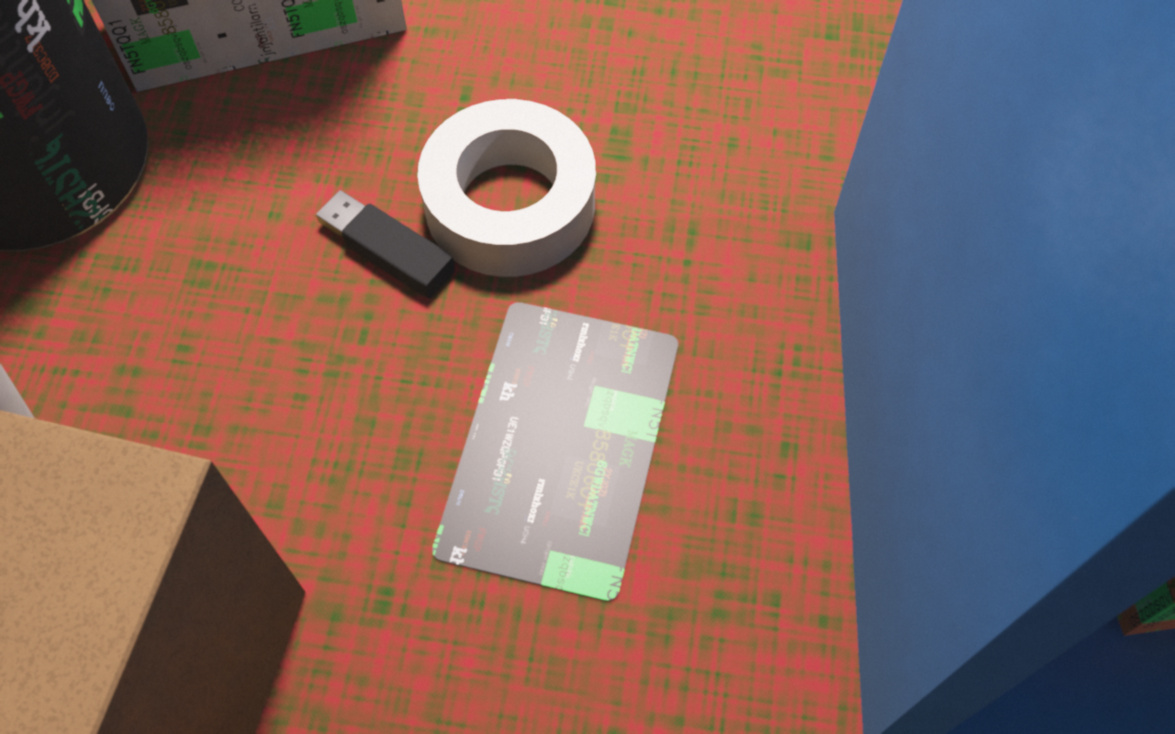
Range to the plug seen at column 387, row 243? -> 15 in.
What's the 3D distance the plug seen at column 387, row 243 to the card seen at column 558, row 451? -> 3 in.
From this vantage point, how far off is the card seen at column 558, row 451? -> 14 in.
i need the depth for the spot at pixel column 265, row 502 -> 14 in.
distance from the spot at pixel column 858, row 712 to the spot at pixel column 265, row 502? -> 7 in.
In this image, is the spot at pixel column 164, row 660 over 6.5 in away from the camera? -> Yes.
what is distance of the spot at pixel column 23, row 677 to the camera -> 9 in.
